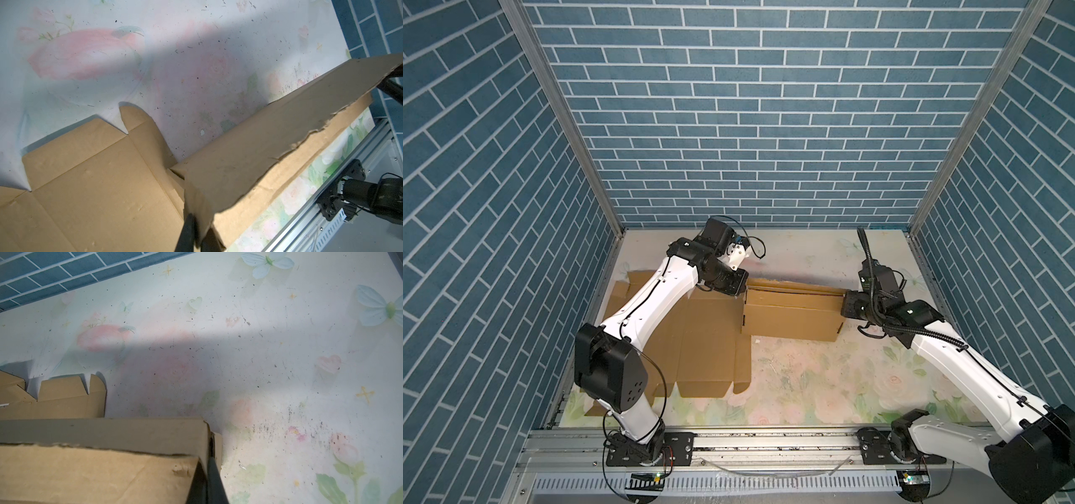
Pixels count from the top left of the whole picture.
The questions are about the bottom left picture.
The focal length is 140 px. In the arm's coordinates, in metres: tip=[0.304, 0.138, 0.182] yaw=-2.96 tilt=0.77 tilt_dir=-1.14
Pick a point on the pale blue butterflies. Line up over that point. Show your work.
Pale blue butterflies: pixel (268, 262)
Going straight down, the gripper lands at: (226, 441)
Offset right in the image: about 0.113 m
Offset up in the image: about 0.362 m
Image right, in the arm's axes = (cos(yaw), sin(yaw)) = (cos(-2.96), sin(-2.96)) = (-0.984, -0.181)
Image up, in the arm's axes = (-sin(yaw), cos(yaw)) = (0.181, -0.984)
Move = offset right * image right + offset up * image up = 0.113 * (-0.984, -0.181) + 0.362 * (0.181, -0.984) = (-0.046, -0.377) m
Target = tip + move = (0.304, 0.138) + (-0.046, -0.377) = (0.258, -0.239) m
Length of the move = sqrt((-0.046)^2 + (-0.377)^2) = 0.380 m
Lined up before moving (within 0.02 m)? 0.380 >= 0.02, so no
